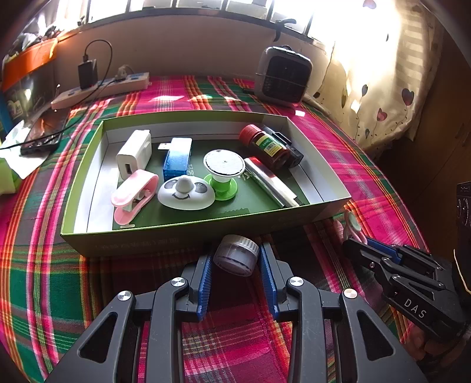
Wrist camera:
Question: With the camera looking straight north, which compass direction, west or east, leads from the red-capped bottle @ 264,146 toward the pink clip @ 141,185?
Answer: West.

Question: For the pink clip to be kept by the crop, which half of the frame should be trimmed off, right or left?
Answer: Right.

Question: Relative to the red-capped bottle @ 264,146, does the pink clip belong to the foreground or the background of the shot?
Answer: The foreground.

